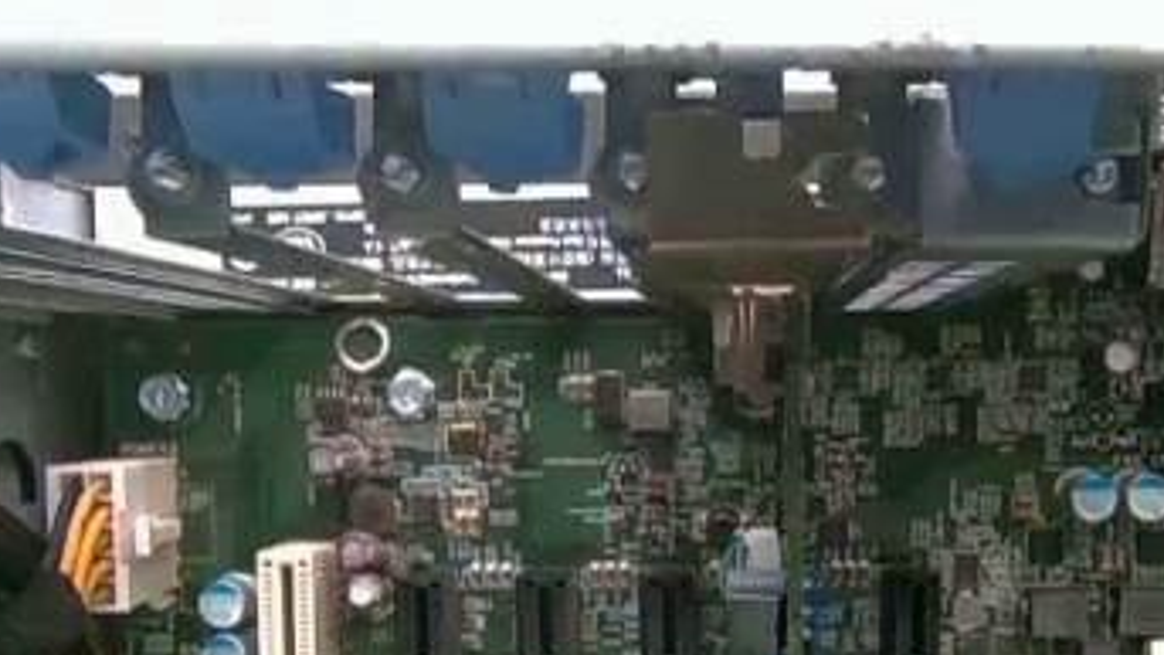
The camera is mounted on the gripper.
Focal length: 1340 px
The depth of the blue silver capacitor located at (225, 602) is 0.221 metres.
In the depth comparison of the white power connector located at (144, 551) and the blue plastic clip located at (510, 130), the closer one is the blue plastic clip.
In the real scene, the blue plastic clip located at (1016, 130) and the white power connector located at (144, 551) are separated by 0.163 metres, point to point.
